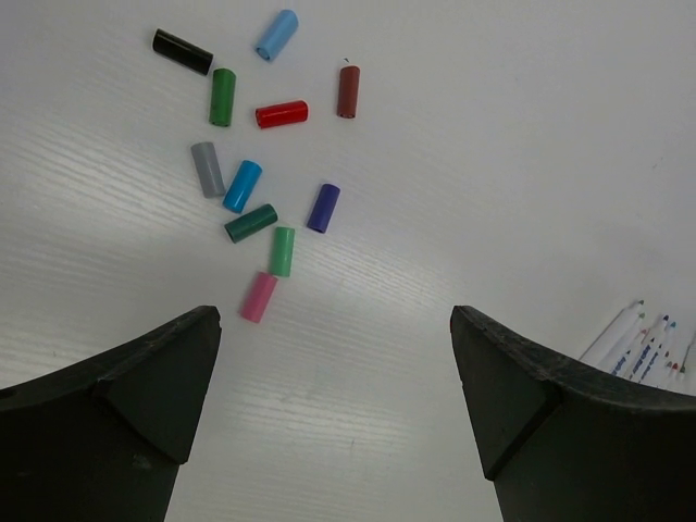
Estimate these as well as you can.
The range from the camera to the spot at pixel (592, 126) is 36.6 centimetres.
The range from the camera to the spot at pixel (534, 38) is 33.5 centimetres.
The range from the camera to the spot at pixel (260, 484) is 27.1 centimetres.
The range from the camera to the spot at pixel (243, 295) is 26.0 centimetres.
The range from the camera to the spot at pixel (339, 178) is 28.0 centimetres.
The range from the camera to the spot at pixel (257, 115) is 25.2 centimetres.
